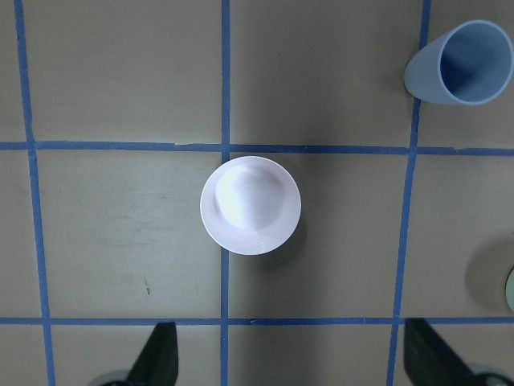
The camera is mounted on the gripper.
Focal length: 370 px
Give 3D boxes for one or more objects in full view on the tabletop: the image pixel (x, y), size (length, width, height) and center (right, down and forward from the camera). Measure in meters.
white bowl: [250, 205]; [0.120, 0.117, 0.032]; [-0.008, 0.014, 0.469] m

